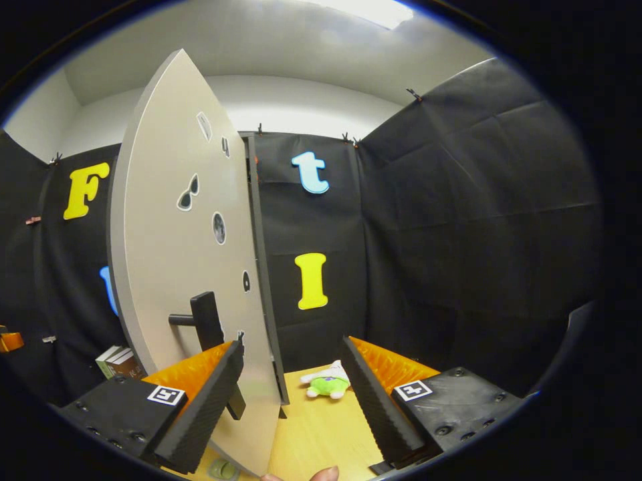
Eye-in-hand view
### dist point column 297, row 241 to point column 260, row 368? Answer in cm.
They're about 73.4 centimeters apart.

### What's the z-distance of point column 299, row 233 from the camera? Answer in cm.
It's 101.5 centimeters away.

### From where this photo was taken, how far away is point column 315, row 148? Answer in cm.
Somewhere near 111.6 centimeters.

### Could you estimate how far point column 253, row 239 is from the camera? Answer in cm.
It's 42.8 centimeters away.

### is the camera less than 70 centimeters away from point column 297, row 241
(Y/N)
N

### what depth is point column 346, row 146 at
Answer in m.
1.216 meters from the camera.

